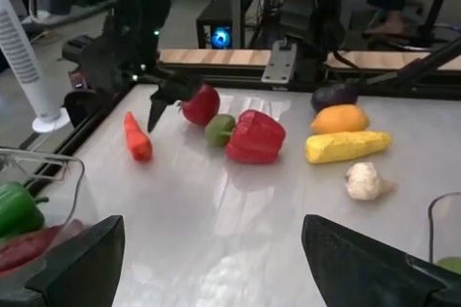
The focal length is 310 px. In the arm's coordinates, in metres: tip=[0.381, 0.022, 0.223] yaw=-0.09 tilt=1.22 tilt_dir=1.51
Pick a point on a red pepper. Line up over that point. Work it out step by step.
Red pepper: at (257, 136)
Going straight down, the gripper lands: below the image
Error right in the image ≈ 0.072 m
Error up in the image ≈ 0.285 m
Image right, in the arm's axes = (cos(yaw), sin(yaw)) = (cos(-0.09), sin(-0.09)) = (0.996, -0.090)
Image up, in the arm's axes = (-sin(yaw), cos(yaw)) = (0.090, 0.996)
Move = error right × image right + error up × image up = 0.072 × (0.996, -0.090) + 0.285 × (0.090, 0.996) = (0.097, 0.277) m
Target = tip + move = (0.381, 0.022) + (0.097, 0.277) = (0.478, 0.299) m
Length of the move = √(0.097² + 0.277²) = 0.293 m
Lined up already (within 0.02 m)? 0.293 ≥ 0.02, so no
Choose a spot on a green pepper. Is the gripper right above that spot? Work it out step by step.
Green pepper: at (4, 215)
Going straight down, the gripper lands: below the image
Error right in the image ≈ -0.233 m
Error up in the image ≈ 0.171 m
Image right, in the arm's axes = (cos(yaw), sin(yaw)) = (cos(-0.09), sin(-0.09)) = (0.996, -0.090)
Image up, in the arm's axes = (-sin(yaw), cos(yaw)) = (0.090, 0.996)
Move = error right × image right + error up × image up = -0.233 × (0.996, -0.090) + 0.171 × (0.090, 0.996) = (-0.217, 0.191) m
Target = tip + move = (0.381, 0.022) + (-0.217, 0.191) = (0.164, 0.213) m
Length of the move = √((-0.217)² + 0.191²) = 0.289 m
Lined up (within 0.02 m)? 0.289 ≥ 0.02, so no
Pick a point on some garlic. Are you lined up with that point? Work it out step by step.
Garlic: at (367, 184)
Going straight down, the gripper lands: below the image
Error right in the image ≈ 0.187 m
Error up in the image ≈ 0.201 m
Image right, in the arm's axes = (cos(yaw), sin(yaw)) = (cos(-0.09), sin(-0.09)) = (0.996, -0.090)
Image up, in the arm's axes = (-sin(yaw), cos(yaw)) = (0.090, 0.996)
Move = error right × image right + error up × image up = 0.187 × (0.996, -0.090) + 0.201 × (0.090, 0.996) = (0.204, 0.183) m
Target = tip + move = (0.381, 0.022) + (0.204, 0.183) = (0.585, 0.205) m
Length of the move = √(0.204² + 0.183²) = 0.274 m
Lined up (within 0.02 m)? 0.274 ≥ 0.02, so no
